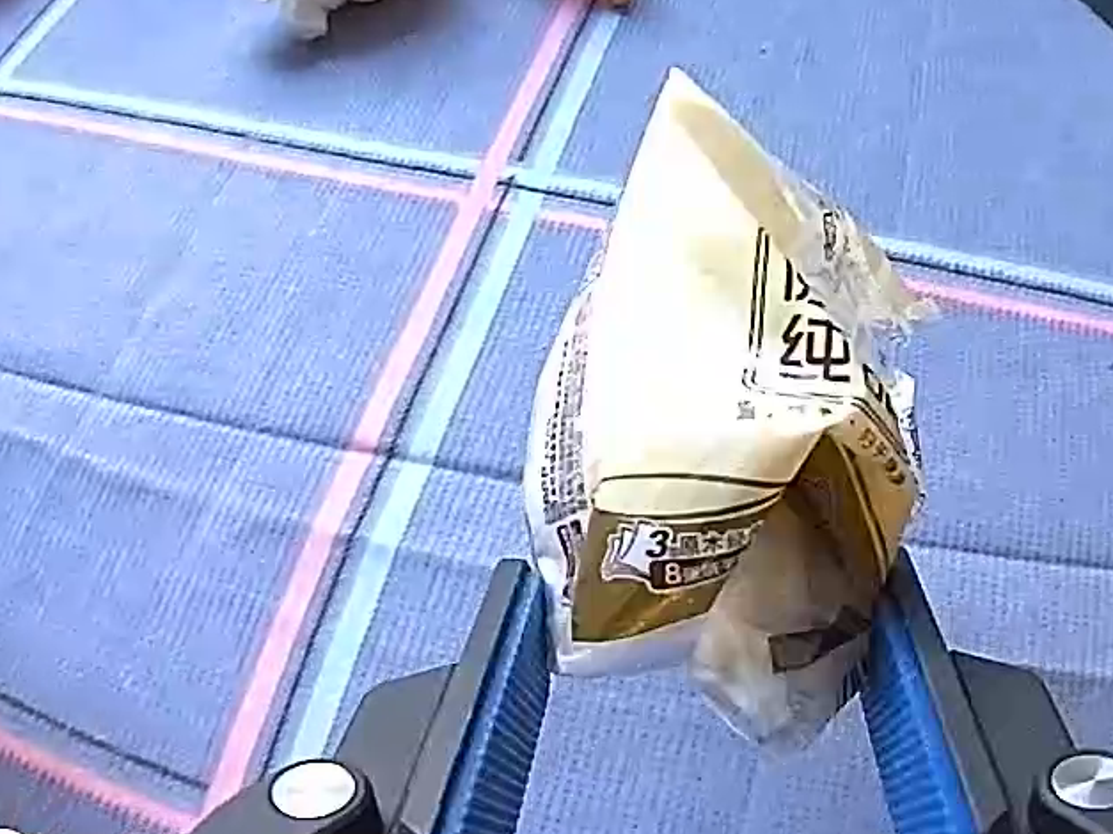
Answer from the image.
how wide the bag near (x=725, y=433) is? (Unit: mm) Somewhere near 43mm.
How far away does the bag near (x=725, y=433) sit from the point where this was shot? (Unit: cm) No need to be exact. That's 10cm.
